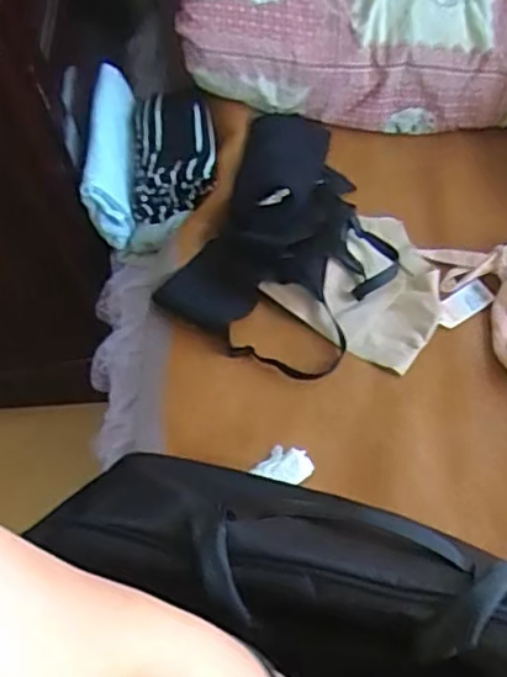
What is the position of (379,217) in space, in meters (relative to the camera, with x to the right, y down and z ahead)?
(0.186, -0.177, 1.010)

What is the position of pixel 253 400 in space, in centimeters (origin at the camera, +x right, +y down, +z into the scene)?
(0.1, 7.9, 87.3)

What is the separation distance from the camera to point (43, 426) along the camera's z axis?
1.403 meters

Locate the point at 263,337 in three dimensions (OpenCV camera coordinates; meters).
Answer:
(0.015, -0.001, 0.913)

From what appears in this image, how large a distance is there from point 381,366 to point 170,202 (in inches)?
15.09

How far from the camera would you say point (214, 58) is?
1020mm

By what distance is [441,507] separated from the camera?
831 mm

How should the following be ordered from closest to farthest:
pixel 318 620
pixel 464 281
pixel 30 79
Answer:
pixel 318 620
pixel 30 79
pixel 464 281

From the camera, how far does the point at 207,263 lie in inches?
37.61

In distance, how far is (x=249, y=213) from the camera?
0.950 m

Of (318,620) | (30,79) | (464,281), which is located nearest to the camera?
(318,620)

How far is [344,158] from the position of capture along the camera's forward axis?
106.0cm

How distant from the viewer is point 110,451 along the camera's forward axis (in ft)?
2.960

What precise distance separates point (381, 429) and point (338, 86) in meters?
0.526

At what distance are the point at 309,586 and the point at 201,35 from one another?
81.0 cm

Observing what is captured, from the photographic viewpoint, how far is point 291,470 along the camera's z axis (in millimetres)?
819

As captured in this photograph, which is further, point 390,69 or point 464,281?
point 390,69

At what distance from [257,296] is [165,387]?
17.0 cm

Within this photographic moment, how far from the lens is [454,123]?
3.574 feet

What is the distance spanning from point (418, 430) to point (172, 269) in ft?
1.335

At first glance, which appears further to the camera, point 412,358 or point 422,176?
point 422,176

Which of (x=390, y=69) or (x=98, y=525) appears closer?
(x=98, y=525)

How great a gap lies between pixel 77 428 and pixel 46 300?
0.318 meters
